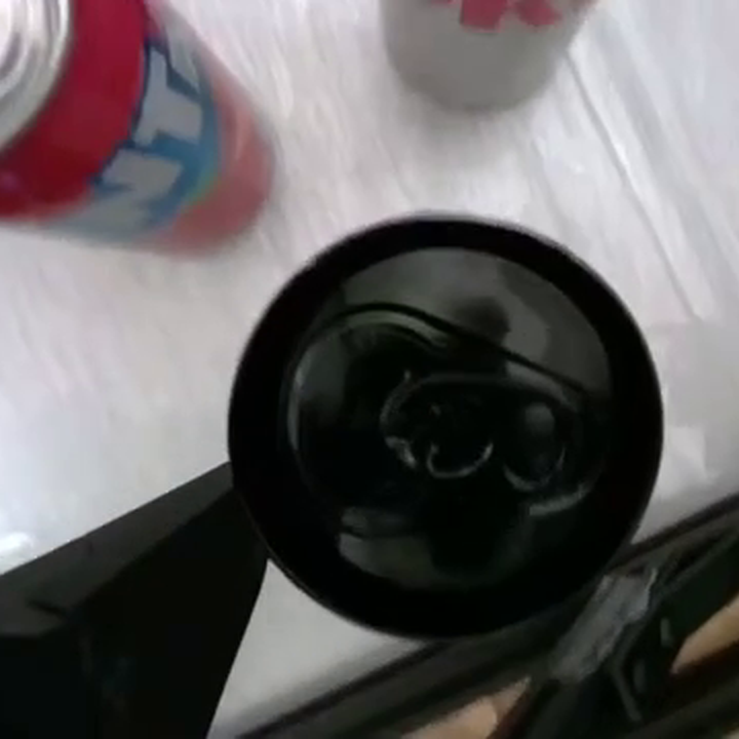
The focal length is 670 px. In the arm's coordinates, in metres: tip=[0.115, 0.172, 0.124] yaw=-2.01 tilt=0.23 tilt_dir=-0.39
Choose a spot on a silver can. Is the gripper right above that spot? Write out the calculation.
Silver can: pixel (475, 50)
Where the gripper would land: (523, 484)
Offset right in the picture ≈ -0.007 m
Offset up in the picture ≈ 0.096 m
Picture right, in the arm's axes = (cos(yaw), sin(yaw)) = (cos(-2.01), sin(-2.01)) = (-0.425, -0.905)
Picture up, in the arm's axes = (-sin(yaw), cos(yaw)) = (0.905, -0.425)
Move = offset right · picture right + offset up · picture up = -0.007 · (-0.425, -0.905) + 0.096 · (0.905, -0.425) = (0.090, -0.034) m
Target = tip + move = (0.115, 0.172) + (0.090, -0.034) = (0.205, 0.138) m
Distance to move = √(0.090² + (-0.034)²) = 0.096 m
Lined up (within 0.02 m)? 0.096 ≥ 0.02, so no
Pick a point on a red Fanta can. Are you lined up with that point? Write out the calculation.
Red Fanta can: pixel (50, 113)
Where the gripper would land: (523, 484)
Offset right in the picture ≈ -0.079 m
Offset up in the picture ≈ 0.061 m
Picture right, in the arm's axes = (cos(yaw), sin(yaw)) = (cos(-2.01), sin(-2.01)) = (-0.425, -0.905)
Picture up, in the arm's axes = (-sin(yaw), cos(yaw)) = (0.905, -0.425)
Move = offset right · picture right + offset up · picture up = -0.079 · (-0.425, -0.905) + 0.061 · (0.905, -0.425) = (0.089, 0.046) m
Target = tip + move = (0.115, 0.172) + (0.089, 0.046) = (0.204, 0.218) m
Distance to move = √(0.089² + 0.046²) = 0.100 m
Lined up (within 0.02 m)? 0.100 ≥ 0.02, so no
